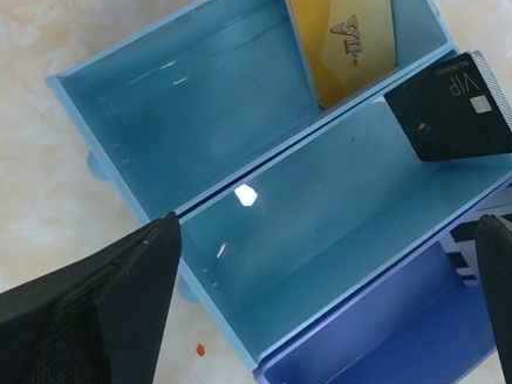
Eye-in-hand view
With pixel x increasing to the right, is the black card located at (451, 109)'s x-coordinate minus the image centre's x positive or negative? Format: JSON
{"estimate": "positive"}
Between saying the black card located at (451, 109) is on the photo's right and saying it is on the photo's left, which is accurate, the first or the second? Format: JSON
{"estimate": "the first"}
